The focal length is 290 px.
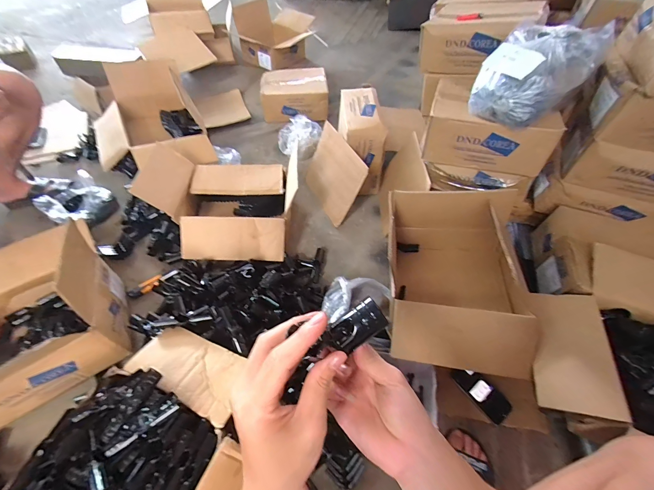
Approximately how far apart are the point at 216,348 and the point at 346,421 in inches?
19.21

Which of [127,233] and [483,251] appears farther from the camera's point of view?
[127,233]

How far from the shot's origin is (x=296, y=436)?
0.724 ft

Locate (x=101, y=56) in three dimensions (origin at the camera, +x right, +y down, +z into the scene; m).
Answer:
(-1.127, -0.941, 1.459)

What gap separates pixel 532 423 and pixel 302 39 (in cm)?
233.8

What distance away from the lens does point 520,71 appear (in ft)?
2.283

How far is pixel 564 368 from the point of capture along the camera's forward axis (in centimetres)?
59.9

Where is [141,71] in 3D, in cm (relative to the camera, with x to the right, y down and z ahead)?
(-79.1, -74.1, 124.2)

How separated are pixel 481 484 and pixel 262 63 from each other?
2.258 m

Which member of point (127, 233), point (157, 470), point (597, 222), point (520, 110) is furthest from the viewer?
point (127, 233)

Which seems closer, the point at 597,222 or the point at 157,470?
the point at 157,470

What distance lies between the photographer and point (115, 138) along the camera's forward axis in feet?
3.590

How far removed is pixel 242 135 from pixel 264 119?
14.1cm

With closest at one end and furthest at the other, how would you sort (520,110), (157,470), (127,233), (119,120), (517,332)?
(157,470) < (517,332) < (520,110) < (127,233) < (119,120)

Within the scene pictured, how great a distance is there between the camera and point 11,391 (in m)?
0.600

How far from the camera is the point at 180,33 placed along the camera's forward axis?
170.7 cm

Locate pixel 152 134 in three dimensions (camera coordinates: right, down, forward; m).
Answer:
(-0.745, -0.473, 1.245)

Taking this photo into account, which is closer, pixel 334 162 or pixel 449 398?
pixel 449 398

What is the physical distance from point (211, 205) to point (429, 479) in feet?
3.273

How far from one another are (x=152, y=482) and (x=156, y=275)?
0.602 metres

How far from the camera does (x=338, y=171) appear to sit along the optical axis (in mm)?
1059

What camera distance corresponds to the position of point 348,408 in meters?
0.305

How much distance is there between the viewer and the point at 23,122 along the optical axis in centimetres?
95.8
